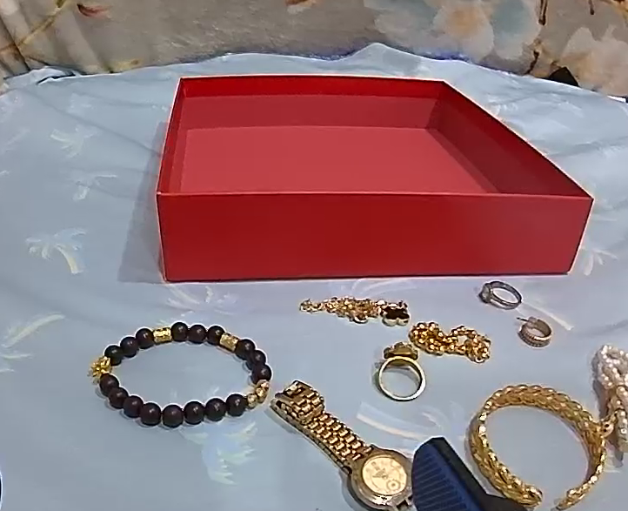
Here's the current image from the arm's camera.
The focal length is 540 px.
**Question:** camera to the spot at pixel (150, 193) distance pls
(Unit: centimetres)
**Answer:** The depth is 34.9 cm.

**Question:** Find the distance between the spot at pixel (575, 504) and the camera. (Unit: centimetres)
**Answer:** Roughly 16.6 cm from the viewpoint.

**Question:** From the camera's point of view, how much farther is the spot at pixel (357, 78) than the spot at pixel (75, 316) in centimetres?
**Answer:** The gap is 22.9 cm.

**Question:** The spot at pixel (391, 397) is less than 9.5 cm from camera, true?
**Answer:** nope

